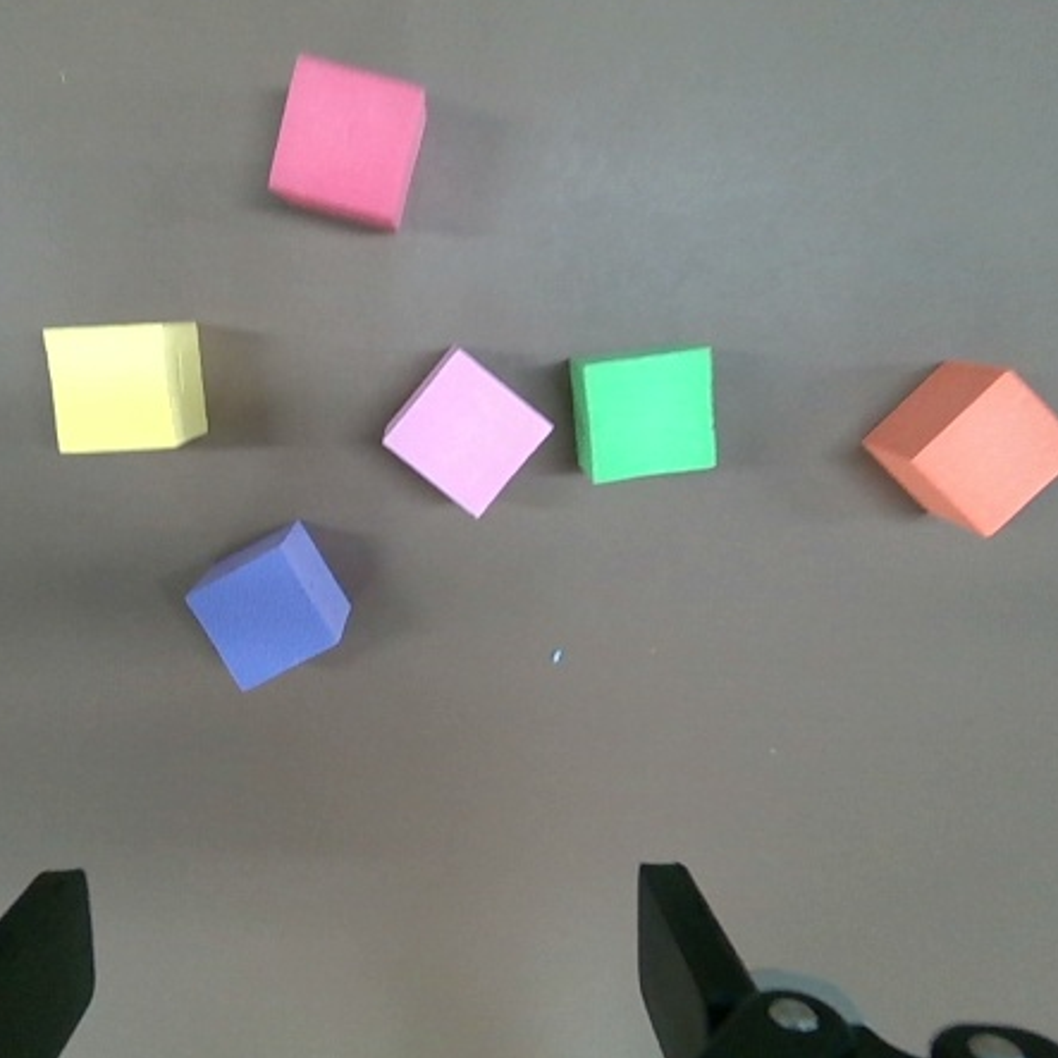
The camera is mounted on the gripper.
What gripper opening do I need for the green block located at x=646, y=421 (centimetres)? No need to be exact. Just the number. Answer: 7
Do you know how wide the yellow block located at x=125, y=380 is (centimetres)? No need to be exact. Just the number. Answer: 8
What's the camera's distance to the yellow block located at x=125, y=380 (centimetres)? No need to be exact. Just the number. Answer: 45
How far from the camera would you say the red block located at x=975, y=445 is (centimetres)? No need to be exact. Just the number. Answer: 45
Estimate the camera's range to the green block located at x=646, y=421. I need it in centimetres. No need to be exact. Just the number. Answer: 45
